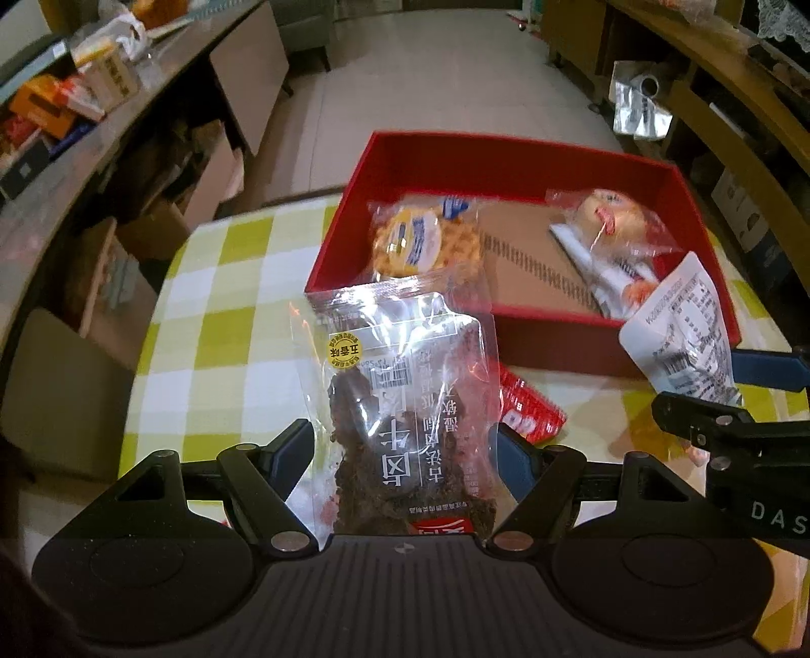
The red box or the yellow sticker at <344, 345>: which one is farther away from the camera?
Answer:
the red box
Q: distance between the yellow sticker at <344, 345> and the red box at <398, 163>?
Answer:
229 millimetres
Width across the yellow sticker at <344, 345>, please.
Answer:
14 millimetres
